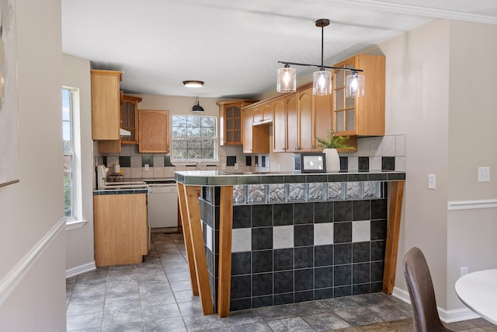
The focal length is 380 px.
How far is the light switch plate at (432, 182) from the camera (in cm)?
313.7
